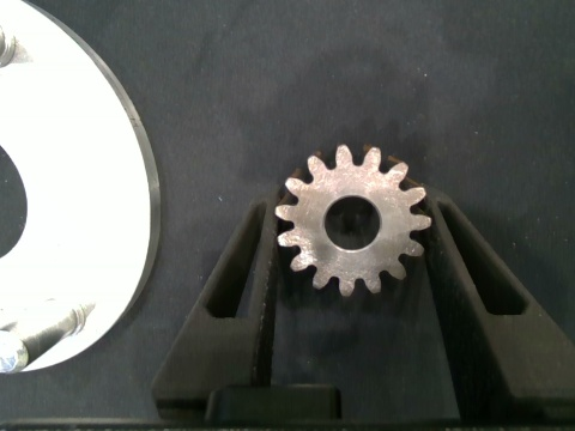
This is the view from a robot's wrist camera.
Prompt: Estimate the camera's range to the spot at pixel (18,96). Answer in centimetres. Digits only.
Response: 13.0

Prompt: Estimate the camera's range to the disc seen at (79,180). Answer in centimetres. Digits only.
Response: 13.3

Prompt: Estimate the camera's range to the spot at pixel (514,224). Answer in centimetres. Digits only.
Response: 12.2

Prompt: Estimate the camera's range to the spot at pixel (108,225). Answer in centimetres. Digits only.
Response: 13.5

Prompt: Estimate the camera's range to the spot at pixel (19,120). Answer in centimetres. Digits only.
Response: 13.1

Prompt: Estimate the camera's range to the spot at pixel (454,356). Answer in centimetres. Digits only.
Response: 8.8

